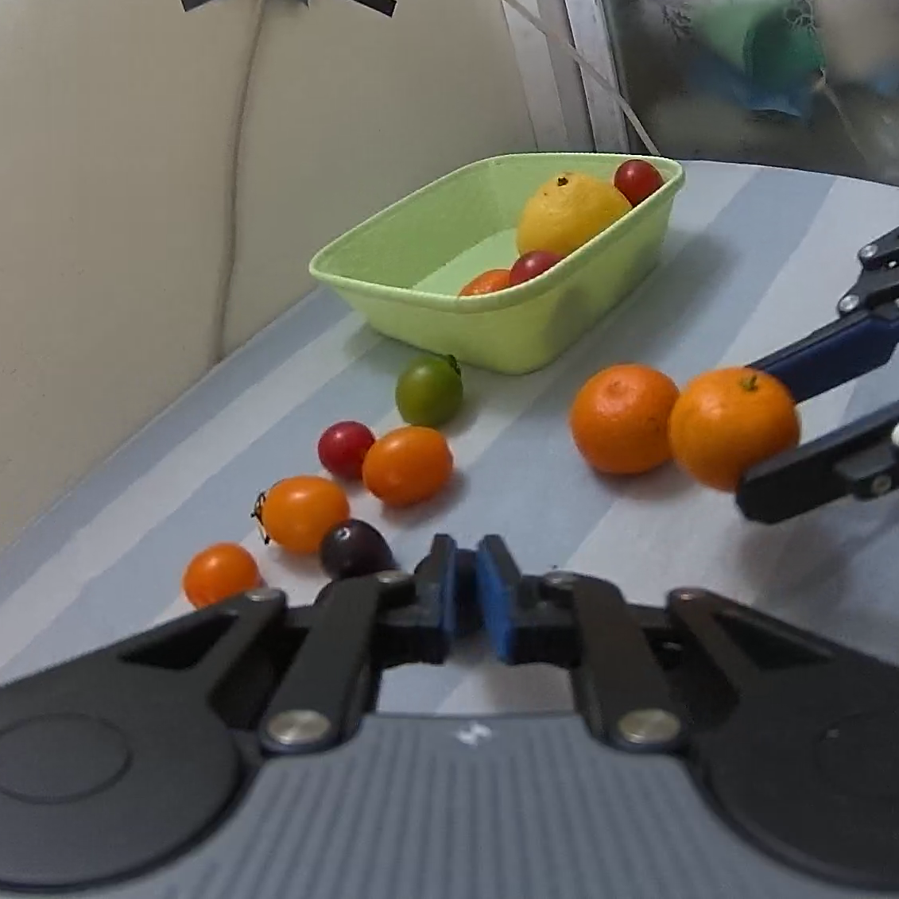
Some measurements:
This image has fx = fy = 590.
To place the large yellow fruit at (x=571, y=208) at the orange tomato at (x=408, y=466), which direction across the image would it travel, left or right?
Answer:
Left.
If the robot picked up the small red tomato at (x=341, y=448) and set it down at the light green basket at (x=403, y=265), would the object move farther from the camera or closer to the camera?
Answer:
Farther.
Given the light green basket at (x=403, y=265), is the orange tomato at (x=408, y=466) down or up from it in the picture?
Answer:
Down.
